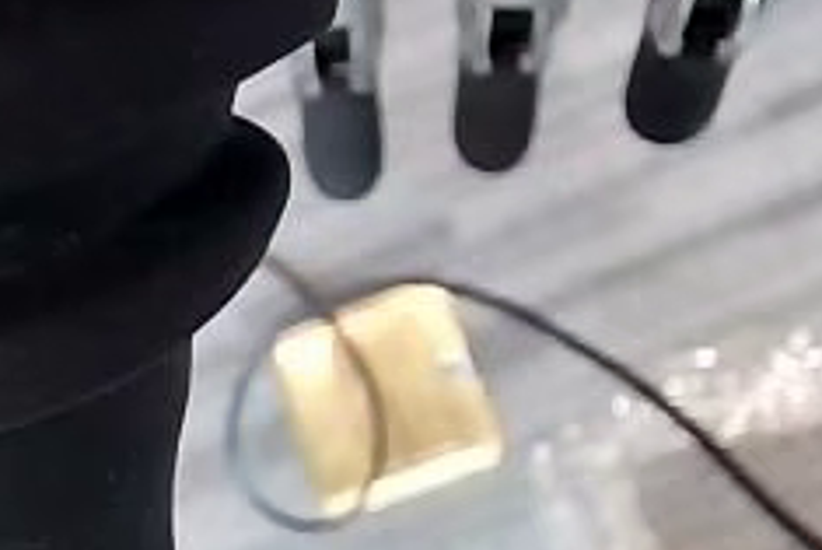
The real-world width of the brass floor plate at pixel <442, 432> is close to 11.5cm.
